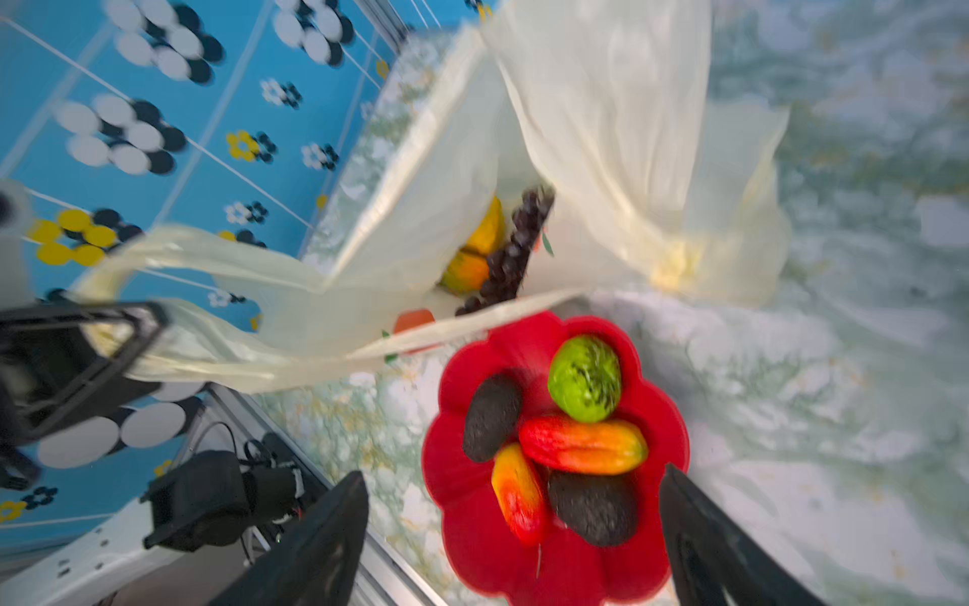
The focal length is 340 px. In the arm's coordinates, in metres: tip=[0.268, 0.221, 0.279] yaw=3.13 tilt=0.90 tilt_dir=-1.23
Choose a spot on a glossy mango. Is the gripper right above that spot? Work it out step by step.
Glossy mango: at (600, 449)
Where the gripper would land: (611, 448)
Offset right in the picture ≈ -0.009 m
Offset up in the picture ≈ 0.000 m
Picture right, in the arm's axes = (cos(yaw), sin(yaw)) = (cos(3.13), sin(3.13)) = (-1.000, 0.012)
Picture up, in the arm's axes = (-sin(yaw), cos(yaw)) = (-0.012, -1.000)
Move = offset right × picture right + offset up × picture up = -0.009 × (-1.000, 0.012) + 0.000 × (-0.012, -1.000) = (0.009, 0.000) m
New position = tip + move = (0.268, 0.221) + (0.009, 0.000) = (0.277, 0.221) m
Distance to move = √(0.009² + 0.000²) = 0.009 m
Lined up (within 0.02 m)? 0.009 < 0.02, so yes
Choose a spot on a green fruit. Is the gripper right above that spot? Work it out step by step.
Green fruit: at (583, 373)
Where the gripper would land: (611, 448)
Offset right in the picture ≈ -0.013 m
Offset up in the picture ≈ 0.056 m
Picture right, in the arm's axes = (cos(yaw), sin(yaw)) = (cos(3.13), sin(3.13)) = (-1.000, 0.012)
Picture up, in the arm's axes = (-sin(yaw), cos(yaw)) = (-0.012, -1.000)
Move = offset right × picture right + offset up × picture up = -0.013 × (-1.000, 0.012) + 0.056 × (-0.012, -1.000) = (0.012, -0.056) m
New position = tip + move = (0.268, 0.221) + (0.012, -0.056) = (0.280, 0.165) m
Distance to move = √(0.012² + (-0.056)²) = 0.057 m
Lined up (within 0.02 m)? 0.057 ≥ 0.02, so no
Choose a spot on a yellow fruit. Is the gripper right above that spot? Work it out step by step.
Yellow fruit: at (466, 274)
Where the gripper would land: (611, 448)
Offset right in the picture ≈ -0.149 m
Offset up in the picture ≈ 0.178 m
Picture right, in the arm's axes = (cos(yaw), sin(yaw)) = (cos(3.13), sin(3.13)) = (-1.000, 0.012)
Picture up, in the arm's axes = (-sin(yaw), cos(yaw)) = (-0.012, -1.000)
Move = offset right × picture right + offset up × picture up = -0.149 × (-1.000, 0.012) + 0.178 × (-0.012, -1.000) = (0.147, -0.180) m
New position = tip + move = (0.268, 0.221) + (0.147, -0.180) = (0.415, 0.041) m
Distance to move = √(0.147² + (-0.180)²) = 0.232 m
Lined up (within 0.02 m)? 0.232 ≥ 0.02, so no
